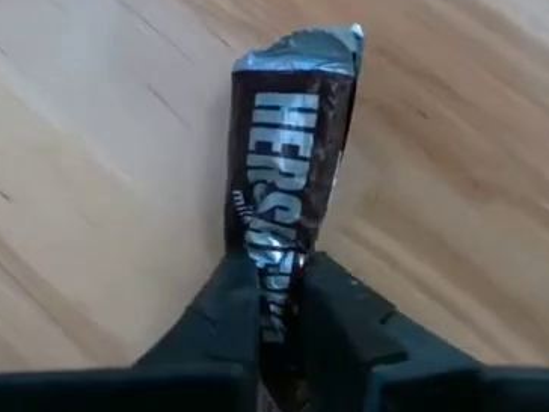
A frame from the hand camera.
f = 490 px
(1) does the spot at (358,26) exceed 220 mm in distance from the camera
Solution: no
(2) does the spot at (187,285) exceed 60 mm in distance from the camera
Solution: yes
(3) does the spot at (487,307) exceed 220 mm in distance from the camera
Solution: no
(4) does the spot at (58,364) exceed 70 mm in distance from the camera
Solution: yes
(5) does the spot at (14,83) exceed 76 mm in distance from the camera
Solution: yes
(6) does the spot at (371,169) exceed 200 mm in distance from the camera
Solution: no
